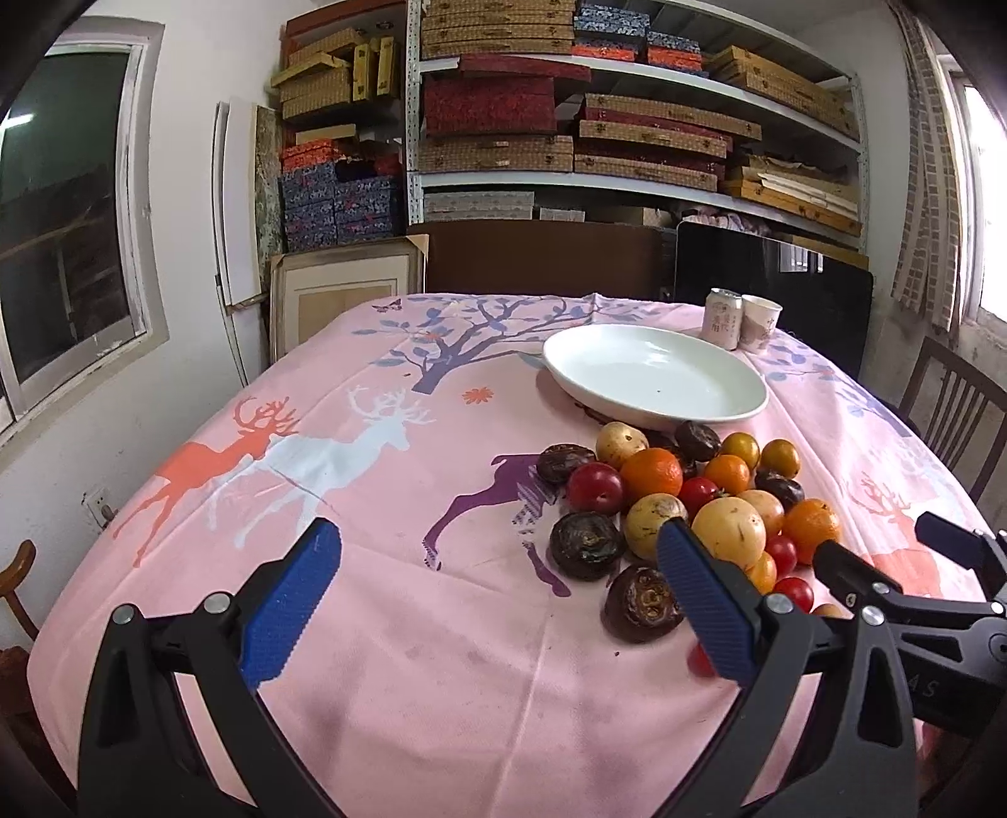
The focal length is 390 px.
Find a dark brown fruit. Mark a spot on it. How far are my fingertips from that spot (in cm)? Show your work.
Where the fingertips would meet: pixel (497, 515), depth ~ 13.1 cm
Dark brown fruit: pixel (561, 458), depth ~ 26.7 cm
Ahead = object depth - fingertip depth = 26.7 - 13.1 = 13.6 cm
Right of the fingertips ~ 4.4 cm
Down from the fingertips ~ -0.4 cm
Total distance = sqrt(ahead**2 + right**2 + down**2) = sqrt(13.6**2 + 4.4**2 + (-0.4)**2) = 14.3 cm
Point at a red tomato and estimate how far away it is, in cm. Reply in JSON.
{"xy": [592, 487], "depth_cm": 23.1}
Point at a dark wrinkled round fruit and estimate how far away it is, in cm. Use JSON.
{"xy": [585, 540], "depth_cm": 20.7}
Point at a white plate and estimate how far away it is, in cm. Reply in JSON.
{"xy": [641, 376], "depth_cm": 42.4}
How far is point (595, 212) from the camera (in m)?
1.279
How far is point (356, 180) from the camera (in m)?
1.235
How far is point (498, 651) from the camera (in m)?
0.164
